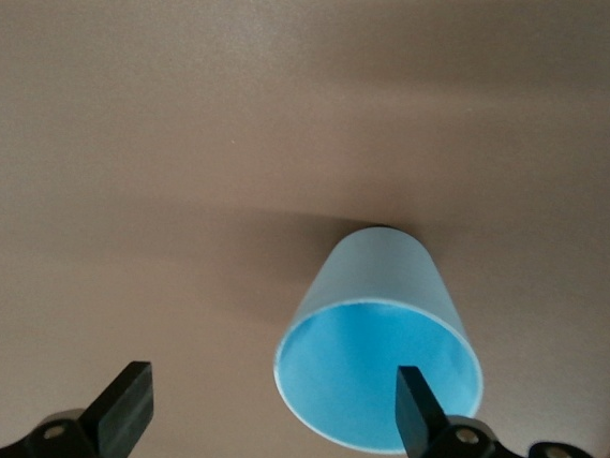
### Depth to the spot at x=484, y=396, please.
25.2 centimeters.

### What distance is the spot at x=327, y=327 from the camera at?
21.9 centimeters.

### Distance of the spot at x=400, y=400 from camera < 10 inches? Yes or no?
Yes.

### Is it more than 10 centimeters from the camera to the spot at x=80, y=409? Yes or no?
Yes.

